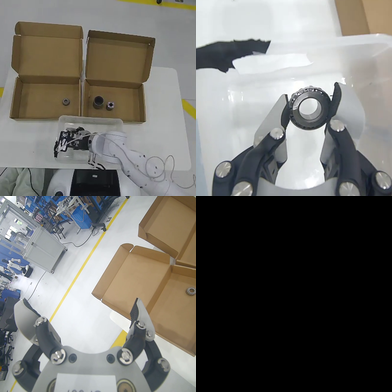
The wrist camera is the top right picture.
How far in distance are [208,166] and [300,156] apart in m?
0.126

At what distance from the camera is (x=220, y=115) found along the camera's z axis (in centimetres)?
19.9

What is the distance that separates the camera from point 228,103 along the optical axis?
0.200m

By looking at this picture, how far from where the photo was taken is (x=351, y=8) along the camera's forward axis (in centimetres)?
16.3

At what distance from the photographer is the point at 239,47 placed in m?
0.104

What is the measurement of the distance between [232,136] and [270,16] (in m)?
0.179

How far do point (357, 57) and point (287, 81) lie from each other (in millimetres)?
99

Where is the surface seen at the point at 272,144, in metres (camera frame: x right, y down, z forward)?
(-0.013, 0.027, 0.083)

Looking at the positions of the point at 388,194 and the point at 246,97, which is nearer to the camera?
the point at 388,194

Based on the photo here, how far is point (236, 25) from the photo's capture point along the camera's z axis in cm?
20.4

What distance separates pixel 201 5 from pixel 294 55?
18.6 cm

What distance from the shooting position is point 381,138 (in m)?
0.143

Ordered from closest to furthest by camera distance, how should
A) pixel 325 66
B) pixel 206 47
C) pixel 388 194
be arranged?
1. pixel 388 194
2. pixel 206 47
3. pixel 325 66

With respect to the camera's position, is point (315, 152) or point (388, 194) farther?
point (315, 152)

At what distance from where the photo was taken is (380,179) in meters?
0.065

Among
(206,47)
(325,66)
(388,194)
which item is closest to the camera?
(388,194)

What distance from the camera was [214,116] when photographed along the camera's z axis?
19.8 cm

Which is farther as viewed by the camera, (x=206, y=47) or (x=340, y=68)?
(x=340, y=68)

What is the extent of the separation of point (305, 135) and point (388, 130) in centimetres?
10.7

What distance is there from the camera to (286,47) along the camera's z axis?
0.110 m

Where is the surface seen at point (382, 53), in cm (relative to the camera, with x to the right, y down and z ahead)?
(8.2, -4.1, 12.4)

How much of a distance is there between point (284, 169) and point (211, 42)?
0.208 metres

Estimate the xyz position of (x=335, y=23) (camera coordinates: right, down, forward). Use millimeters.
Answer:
(61, -114, 208)
